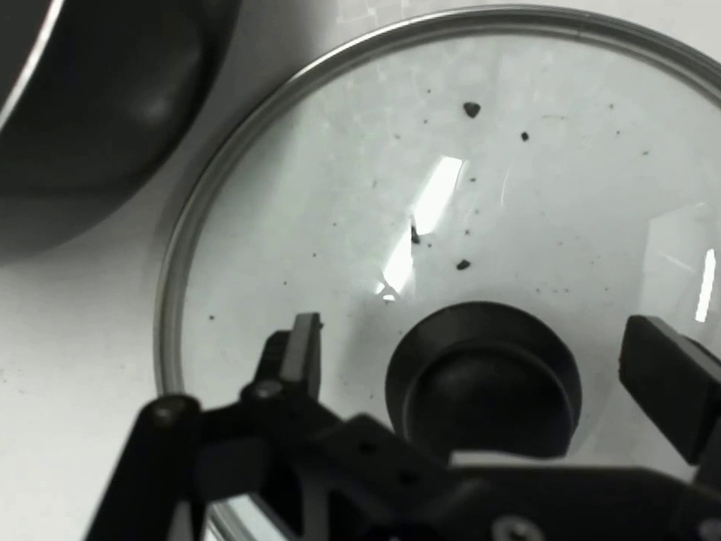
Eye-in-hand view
need distance the lid located at (522, 211) to the point at (427, 473)
In m, please. Number only.
Answer: 0.135
Judge whether the lid located at (522, 211) lies more than 0.097 metres away from the camera. (Y/N)
Answer: Y
Estimate the real-world distance between the point at (525, 32) and the point at (444, 443). In m, please. Number only.
Answer: 0.143
Give me the range from the camera to the point at (525, 32). In m, please. Number only.
Answer: 0.193
Say the depth of the point at (444, 443). In m, please. Number only.
Answer: 0.168
Depth of the point at (658, 74) from the viewer? In m, please. Number only.
Answer: 0.187
If you stretched a string from the point at (690, 394) straight to the point at (90, 43), how long would it be? In m, please. Number only.
Answer: 0.156
Which is farther out, the point at (674, 97) or the point at (90, 43)?
Answer: point at (674, 97)
